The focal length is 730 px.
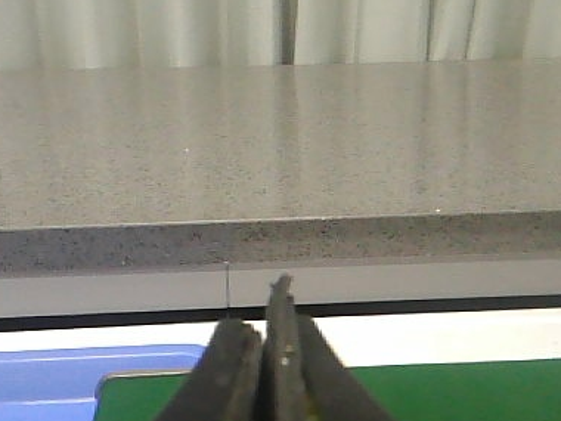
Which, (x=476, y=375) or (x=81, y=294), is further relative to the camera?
(x=81, y=294)

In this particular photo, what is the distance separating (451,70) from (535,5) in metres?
0.189

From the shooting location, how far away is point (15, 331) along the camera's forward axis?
0.622m

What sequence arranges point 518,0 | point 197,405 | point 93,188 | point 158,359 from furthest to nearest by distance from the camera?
point 518,0, point 93,188, point 158,359, point 197,405

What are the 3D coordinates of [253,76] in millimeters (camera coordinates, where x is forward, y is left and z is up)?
(1102, 42, 204)

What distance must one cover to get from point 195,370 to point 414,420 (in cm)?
33.5

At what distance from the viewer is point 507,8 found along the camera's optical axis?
1.186 m

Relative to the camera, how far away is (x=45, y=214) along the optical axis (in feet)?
2.004

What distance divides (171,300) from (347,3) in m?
0.701

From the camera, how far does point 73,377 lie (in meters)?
0.522

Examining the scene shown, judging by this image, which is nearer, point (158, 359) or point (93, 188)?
point (158, 359)

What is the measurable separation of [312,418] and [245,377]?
13mm

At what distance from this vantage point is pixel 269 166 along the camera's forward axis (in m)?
0.719

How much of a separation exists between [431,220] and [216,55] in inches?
26.45

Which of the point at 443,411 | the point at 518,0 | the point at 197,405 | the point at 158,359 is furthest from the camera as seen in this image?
the point at 518,0

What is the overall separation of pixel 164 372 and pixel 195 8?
0.810m

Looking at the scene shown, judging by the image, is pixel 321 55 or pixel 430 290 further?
pixel 321 55

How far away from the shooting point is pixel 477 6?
1173mm

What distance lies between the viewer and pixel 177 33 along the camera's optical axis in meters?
1.128

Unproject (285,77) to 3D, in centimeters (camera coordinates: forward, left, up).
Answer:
(108.8, -0.8, 19.9)

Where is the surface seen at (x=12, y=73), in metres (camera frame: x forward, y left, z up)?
(1.138, 0.422, 0.216)

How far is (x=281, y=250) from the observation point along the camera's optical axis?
610mm

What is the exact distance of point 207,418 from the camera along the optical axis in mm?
81
